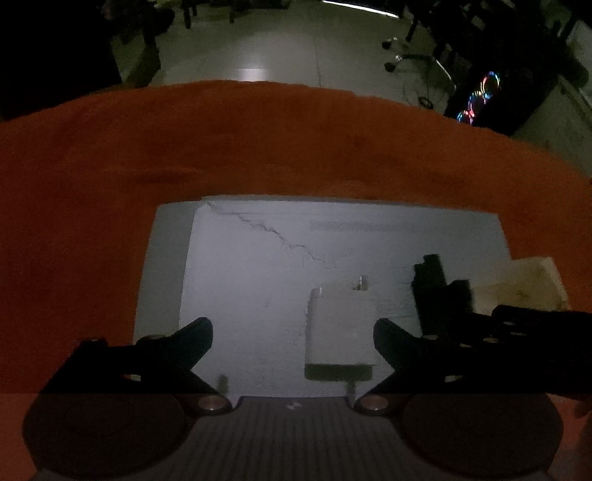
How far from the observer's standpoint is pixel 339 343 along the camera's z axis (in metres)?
0.191

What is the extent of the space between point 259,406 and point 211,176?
0.259m

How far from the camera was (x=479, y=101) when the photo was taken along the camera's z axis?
2.559 ft

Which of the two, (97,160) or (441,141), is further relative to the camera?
(441,141)

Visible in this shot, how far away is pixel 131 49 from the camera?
81.0cm

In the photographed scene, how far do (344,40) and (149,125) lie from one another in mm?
1569

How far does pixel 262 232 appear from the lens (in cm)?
25.0

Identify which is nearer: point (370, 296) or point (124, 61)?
point (370, 296)

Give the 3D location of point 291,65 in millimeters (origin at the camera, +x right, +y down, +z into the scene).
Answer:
(-25, -917, 1080)

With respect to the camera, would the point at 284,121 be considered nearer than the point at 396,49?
Yes

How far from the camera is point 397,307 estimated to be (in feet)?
0.766

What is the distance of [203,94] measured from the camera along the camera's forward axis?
306 mm

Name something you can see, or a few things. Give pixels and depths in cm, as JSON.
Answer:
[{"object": "cream paper box", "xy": [522, 285], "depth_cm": 17.7}, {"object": "white block charger", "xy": [340, 329], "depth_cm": 19.6}, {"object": "orange cloth", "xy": [259, 141], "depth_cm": 29.2}, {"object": "white foam tray", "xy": [252, 259], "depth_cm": 24.0}, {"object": "dim grey floor", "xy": [281, 44], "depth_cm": 116.9}]

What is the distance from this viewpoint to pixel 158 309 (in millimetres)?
217

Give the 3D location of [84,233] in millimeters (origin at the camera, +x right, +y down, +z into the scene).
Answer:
(-228, -27, 232)

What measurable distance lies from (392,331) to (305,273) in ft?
0.427

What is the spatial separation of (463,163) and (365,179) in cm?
16.9

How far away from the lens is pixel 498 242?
0.871 feet
